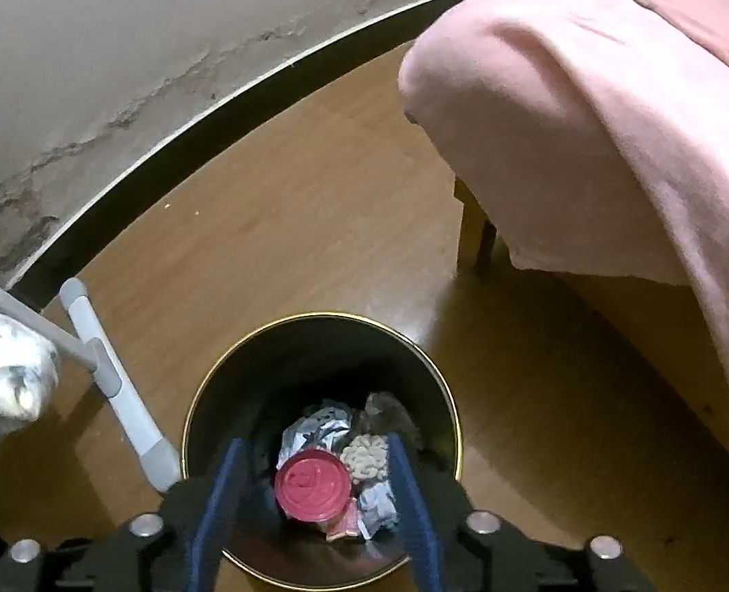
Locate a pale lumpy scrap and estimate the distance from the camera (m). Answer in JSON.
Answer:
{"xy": [366, 458], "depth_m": 0.492}

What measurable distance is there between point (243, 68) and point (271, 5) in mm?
163

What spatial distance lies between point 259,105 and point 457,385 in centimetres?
75.9

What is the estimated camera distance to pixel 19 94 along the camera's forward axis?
48.6 centimetres

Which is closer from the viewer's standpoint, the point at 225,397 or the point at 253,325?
the point at 225,397

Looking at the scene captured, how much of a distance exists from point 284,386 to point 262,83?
0.729 m

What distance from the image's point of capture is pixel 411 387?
1.379ft

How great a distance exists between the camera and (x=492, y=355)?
63.6 cm

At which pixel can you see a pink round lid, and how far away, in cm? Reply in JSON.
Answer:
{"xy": [313, 484], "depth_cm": 45.9}

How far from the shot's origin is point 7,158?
1.757ft

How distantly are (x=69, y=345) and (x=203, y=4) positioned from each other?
682mm

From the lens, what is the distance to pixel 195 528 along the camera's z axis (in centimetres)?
7.3

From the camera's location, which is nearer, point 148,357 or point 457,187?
point 457,187

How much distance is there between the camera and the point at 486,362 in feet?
2.071

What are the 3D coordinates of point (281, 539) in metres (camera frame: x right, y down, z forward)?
(-0.092, 0.281, 0.426)

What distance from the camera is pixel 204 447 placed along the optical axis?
1.216 feet

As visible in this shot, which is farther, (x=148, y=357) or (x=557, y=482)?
(x=148, y=357)

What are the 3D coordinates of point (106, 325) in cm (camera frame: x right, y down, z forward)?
(-50.1, 4.6, 71.4)

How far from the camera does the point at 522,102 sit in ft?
0.898
